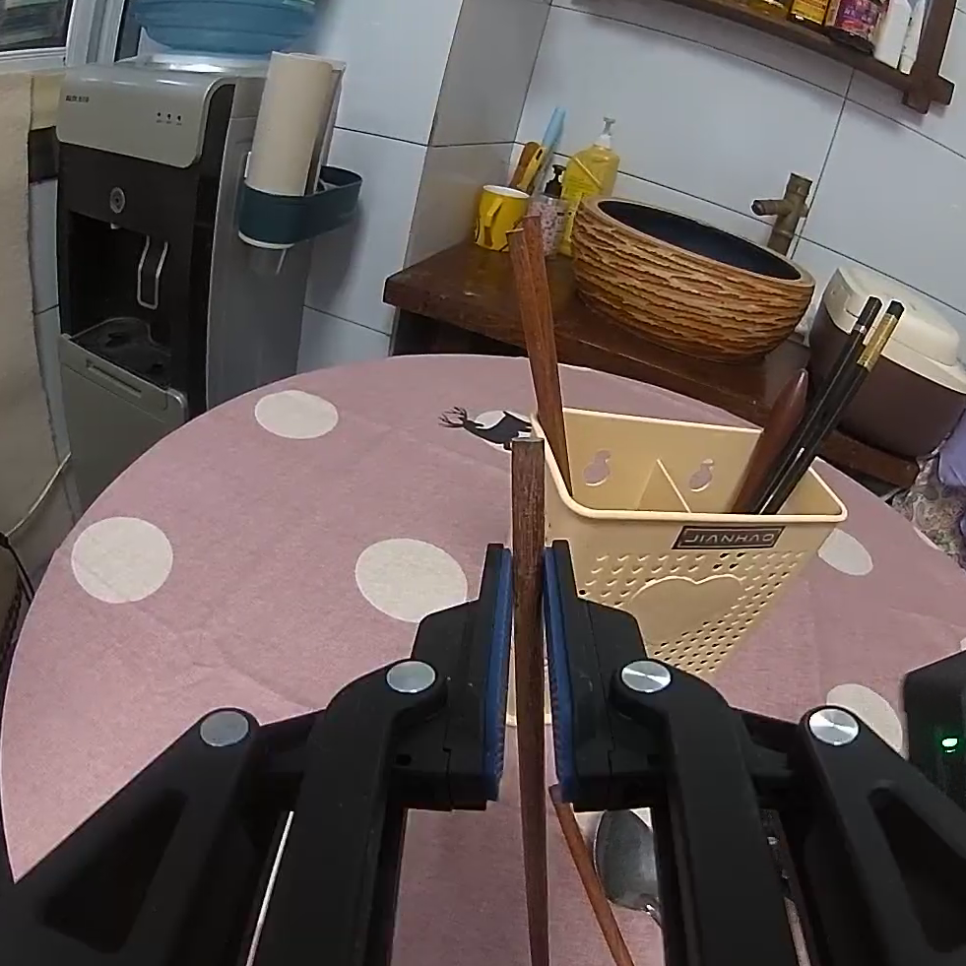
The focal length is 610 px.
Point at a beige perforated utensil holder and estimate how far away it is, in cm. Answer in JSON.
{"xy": [644, 521], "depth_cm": 21.6}
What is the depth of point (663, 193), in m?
1.098
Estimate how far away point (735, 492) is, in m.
0.309
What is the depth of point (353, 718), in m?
0.067
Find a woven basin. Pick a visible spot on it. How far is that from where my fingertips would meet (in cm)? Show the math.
Where the fingertips would meet: pixel (526, 564), depth ≈ 13.1 cm
Woven basin: pixel (699, 289), depth ≈ 73.8 cm
Ahead = object depth − fingertip depth = 73.8 − 13.1 = 60.7 cm
Right of the fingertips ≈ 21.8 cm
Down from the fingertips ≈ -18.3 cm
Straight-line distance = √(ahead² + right² + down²) = √(60.7² + 21.8² + (-18.3)²) = 67.0 cm
